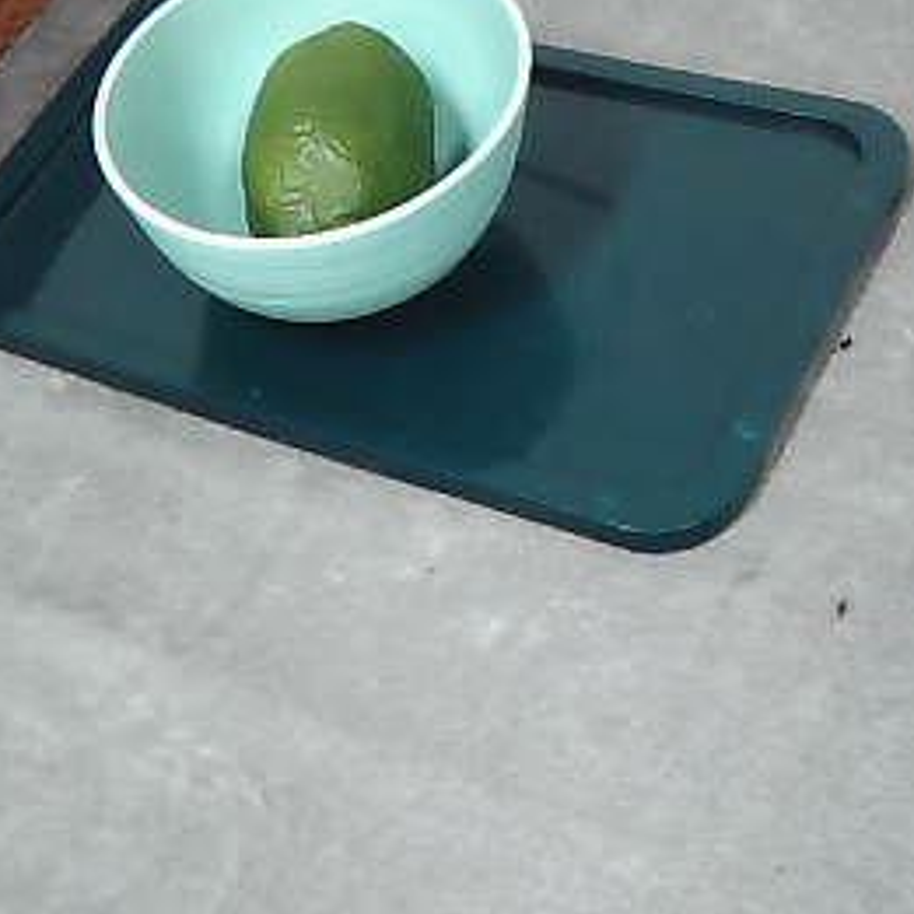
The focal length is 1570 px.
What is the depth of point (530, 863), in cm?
36.8
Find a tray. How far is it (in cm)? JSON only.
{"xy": [702, 306], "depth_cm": 44.2}
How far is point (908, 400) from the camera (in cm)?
41.9
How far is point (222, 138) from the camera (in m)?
0.465
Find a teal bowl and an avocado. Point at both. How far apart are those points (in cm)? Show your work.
Teal bowl: pixel (299, 257), depth ≈ 40.6 cm
Avocado: pixel (337, 124), depth ≈ 42.4 cm
Gap across the image ≈ 4.1 cm
Depth gap = 42.4 − 40.6 = 1.8 cm
Distance = √(gap across the image² + depth gap²) = √(4.1² + 1.8²) = 4.5 cm
